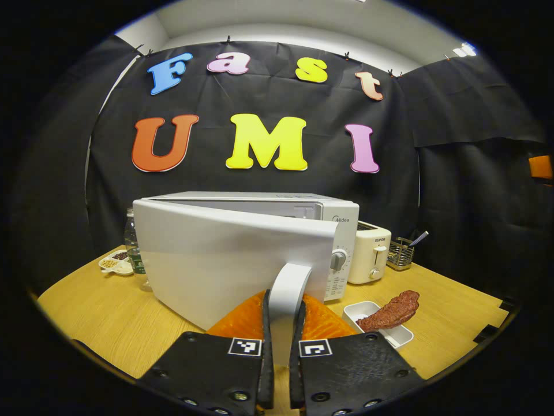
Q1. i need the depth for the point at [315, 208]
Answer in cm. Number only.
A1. 29.8

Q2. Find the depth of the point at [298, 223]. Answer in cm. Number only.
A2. 13.3

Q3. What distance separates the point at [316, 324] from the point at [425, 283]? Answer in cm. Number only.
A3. 48.8

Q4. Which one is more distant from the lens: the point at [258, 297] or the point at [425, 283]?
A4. point at [425, 283]

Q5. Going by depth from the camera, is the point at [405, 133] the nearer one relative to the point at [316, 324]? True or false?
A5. False.

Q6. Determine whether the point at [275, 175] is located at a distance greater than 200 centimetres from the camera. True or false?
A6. False.

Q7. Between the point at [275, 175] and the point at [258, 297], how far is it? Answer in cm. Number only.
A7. 67.2

